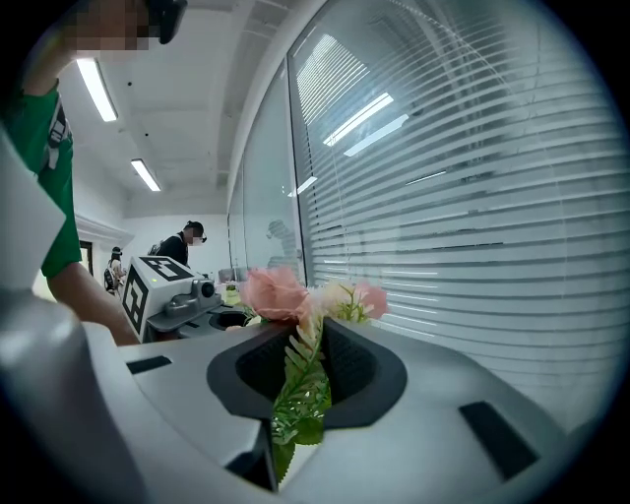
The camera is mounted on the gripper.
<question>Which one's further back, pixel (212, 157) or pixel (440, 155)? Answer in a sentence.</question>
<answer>Pixel (212, 157) is farther.</answer>
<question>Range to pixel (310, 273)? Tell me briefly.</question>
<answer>Roughly 45.7 cm.</answer>
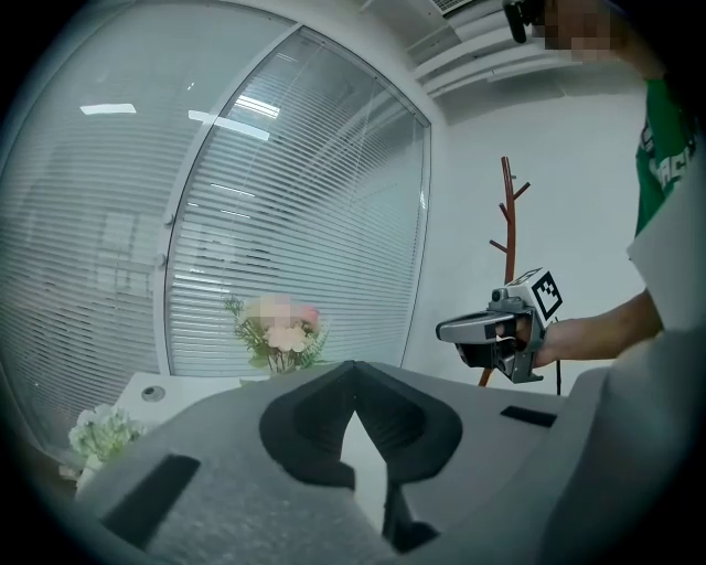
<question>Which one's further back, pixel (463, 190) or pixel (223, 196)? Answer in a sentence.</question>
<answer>Pixel (463, 190) is farther.</answer>
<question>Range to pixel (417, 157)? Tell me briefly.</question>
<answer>Roughly 92.7 cm.</answer>
